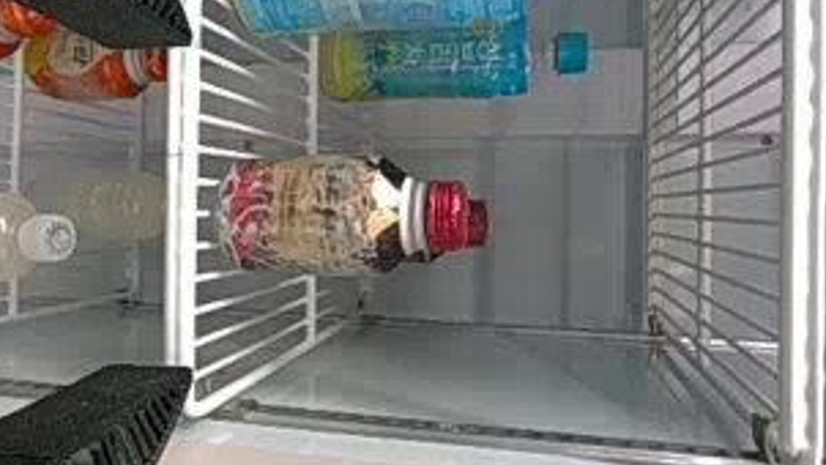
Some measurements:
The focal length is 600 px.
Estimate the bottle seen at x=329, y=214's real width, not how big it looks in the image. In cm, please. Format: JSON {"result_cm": 6.2}
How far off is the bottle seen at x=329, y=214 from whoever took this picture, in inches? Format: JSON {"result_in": 11.9}
